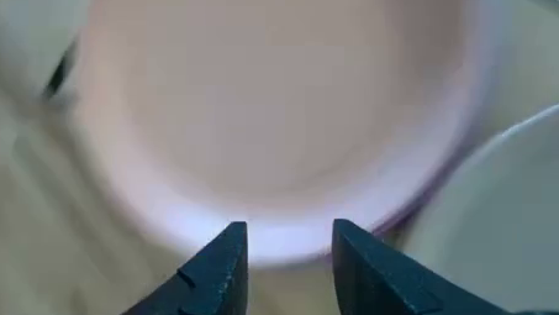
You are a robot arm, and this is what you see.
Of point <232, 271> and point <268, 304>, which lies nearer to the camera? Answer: Point <232, 271> is the nearer one.
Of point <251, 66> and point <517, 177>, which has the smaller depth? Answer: Point <517, 177> is nearer the lens.
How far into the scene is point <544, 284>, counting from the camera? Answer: The camera is 0.171 m from point <544, 284>.
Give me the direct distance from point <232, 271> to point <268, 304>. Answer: That's roughly 0.324 m.
